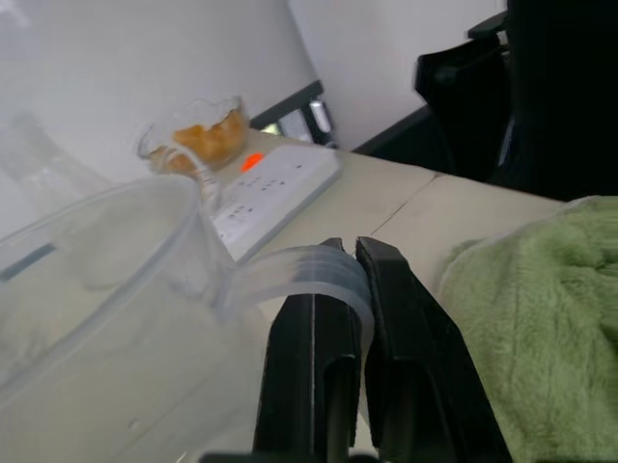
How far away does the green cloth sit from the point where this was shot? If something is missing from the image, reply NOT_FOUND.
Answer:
0.141 metres
